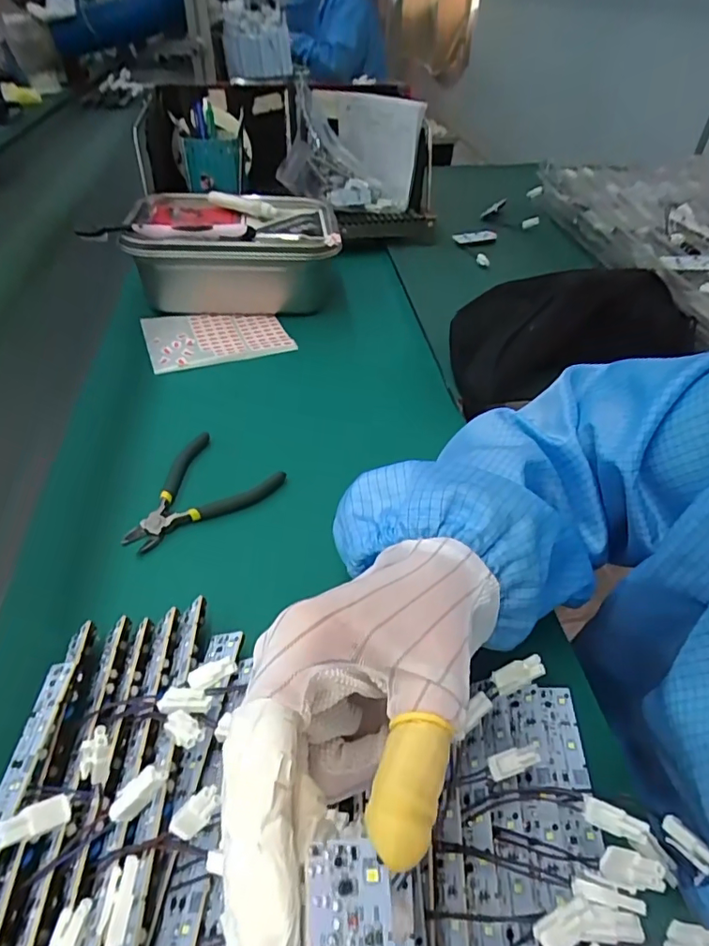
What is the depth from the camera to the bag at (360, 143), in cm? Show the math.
Opposite edges: (277, 169), (411, 193)
Real size across the view ≈ 20.6 cm
Size in pixels = √((411 - 277)² + (193 - 169)²) = 136 px
Focal length ≈ 520 px
Depth = focal length × real size / size in pixels = 520 × 20.6 / 136 = 78.8 cm
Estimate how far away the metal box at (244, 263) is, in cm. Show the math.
Opposite edges: (118, 242), (342, 245)
Real size across the view ≈ 27.5 cm
Size in pixels = √((342 - 118)² + (245 - 242)²) = 224 px
Depth = focal length × real size / size in pixels = 520 × 27.5 / 224 = 63.8 cm
